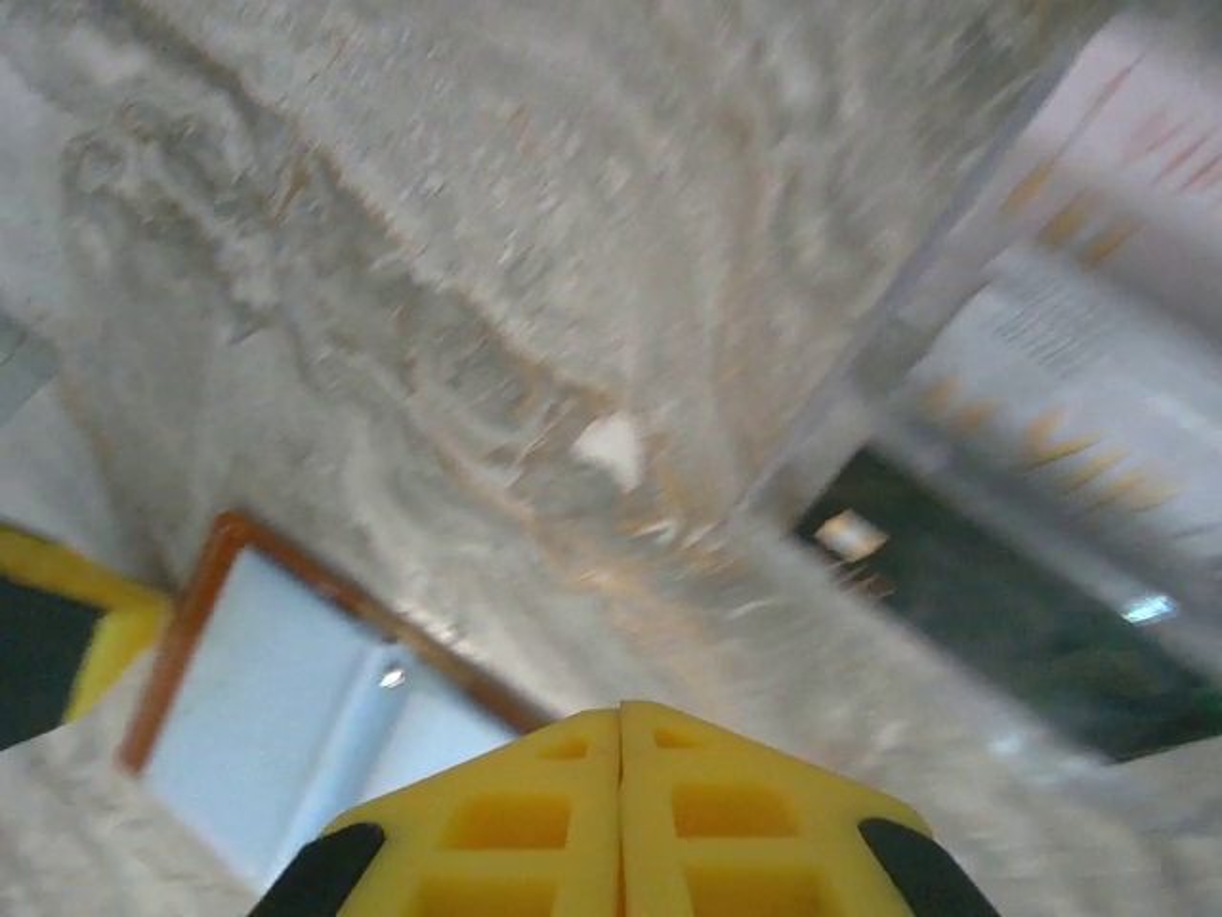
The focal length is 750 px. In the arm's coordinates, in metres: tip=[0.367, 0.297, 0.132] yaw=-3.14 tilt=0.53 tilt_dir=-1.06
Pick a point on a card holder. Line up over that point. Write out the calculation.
Card holder: pixel (287, 717)
Going straight down, the gripper lands at: (734, 593)
Offset right in the picture ≈ -0.141 m
Offset up in the picture ≈ -0.042 m
Picture right, in the arm's axes = (cos(yaw), sin(yaw)) = (cos(-3.14), sin(-3.14)) = (-1.000, -0.002)
Picture up, in the arm's axes = (-sin(yaw), cos(yaw)) = (0.002, -1.000)
Move = offset right × picture right + offset up × picture up = -0.141 × (-1.000, -0.002) + (-0.042) × (0.002, -1.000) = (0.141, 0.042) m
New position = tip + move = (0.367, 0.297) + (0.141, 0.042) = (0.508, 0.339) m
Distance to move = √(0.141² + 0.042²) = 0.147 m
Lined up already (within 0.02 m)? 0.147 ≥ 0.02, so no
